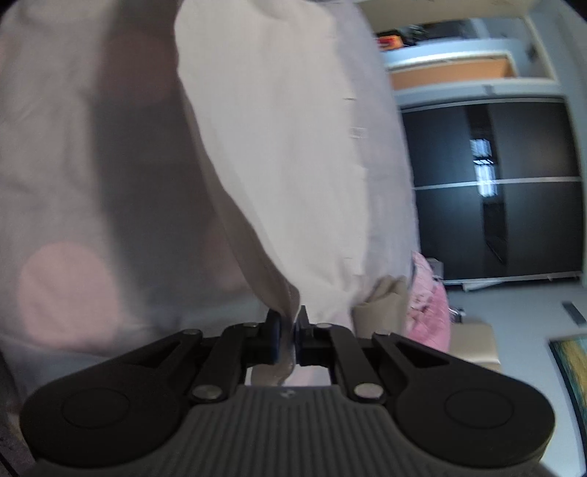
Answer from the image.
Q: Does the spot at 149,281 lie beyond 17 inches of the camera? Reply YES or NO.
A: NO
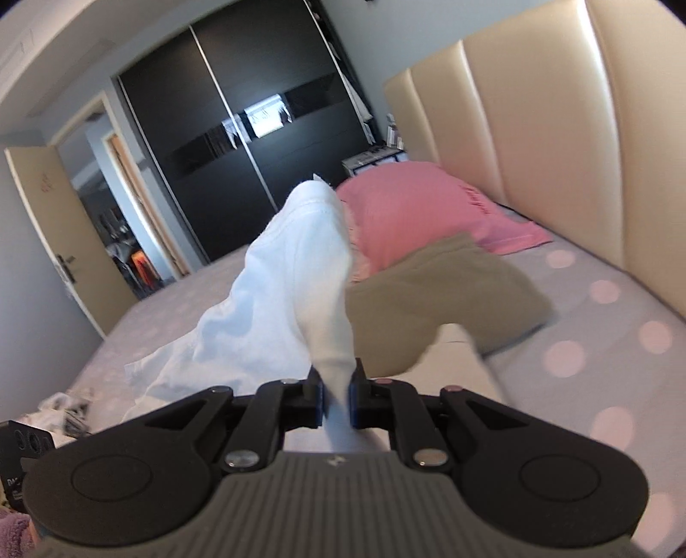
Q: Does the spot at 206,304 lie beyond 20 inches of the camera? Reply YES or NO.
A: YES
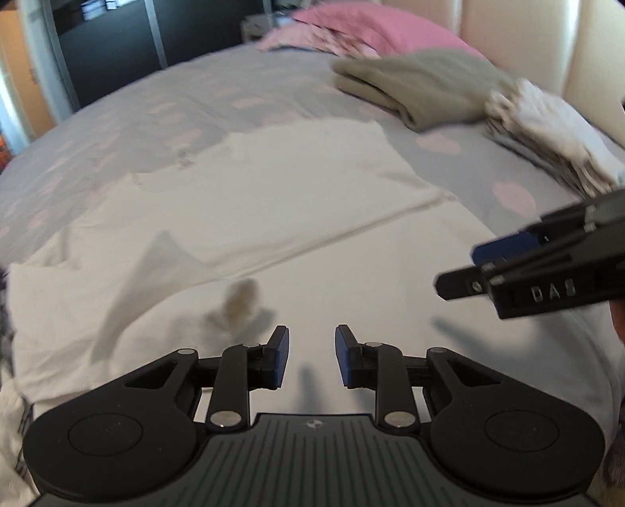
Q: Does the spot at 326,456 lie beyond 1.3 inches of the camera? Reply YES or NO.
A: YES
